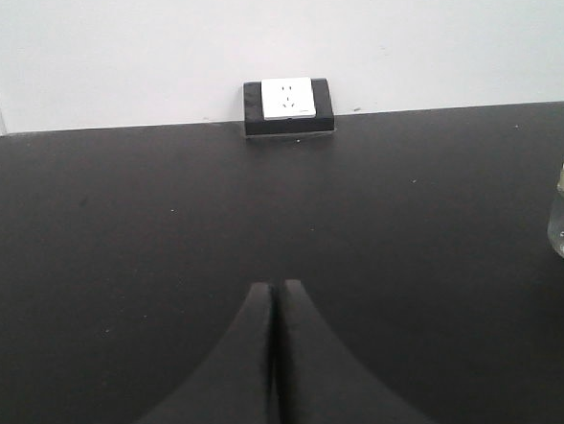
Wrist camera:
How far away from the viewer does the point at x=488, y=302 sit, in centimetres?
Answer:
37.8 cm
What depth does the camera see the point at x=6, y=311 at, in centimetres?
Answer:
38.7 cm
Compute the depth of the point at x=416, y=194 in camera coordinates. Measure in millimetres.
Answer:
550 mm
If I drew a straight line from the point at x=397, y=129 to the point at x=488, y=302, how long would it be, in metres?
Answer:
0.427 m
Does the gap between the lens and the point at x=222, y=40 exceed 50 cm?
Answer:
yes
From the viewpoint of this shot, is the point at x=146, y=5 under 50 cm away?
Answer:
no
